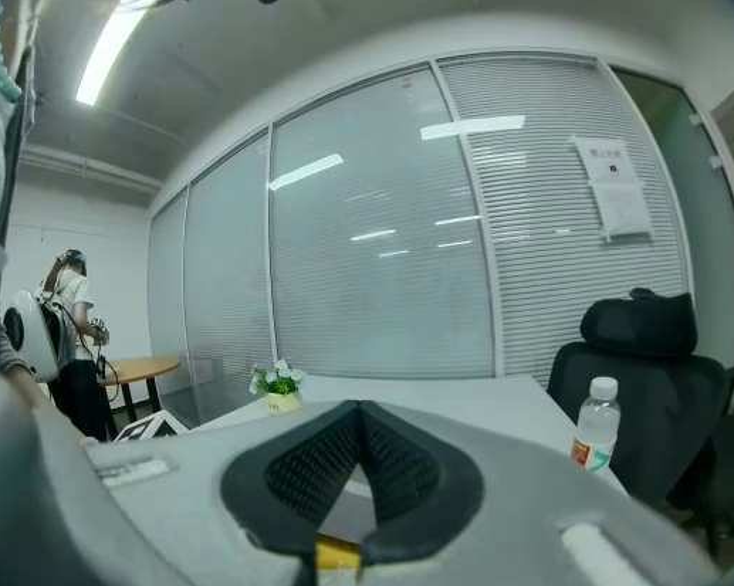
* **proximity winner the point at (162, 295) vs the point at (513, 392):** the point at (513, 392)
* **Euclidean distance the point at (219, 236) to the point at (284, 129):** 0.91 m
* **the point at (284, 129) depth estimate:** 1.22 m
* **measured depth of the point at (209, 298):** 1.42 m
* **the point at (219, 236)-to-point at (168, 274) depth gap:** 0.32 m
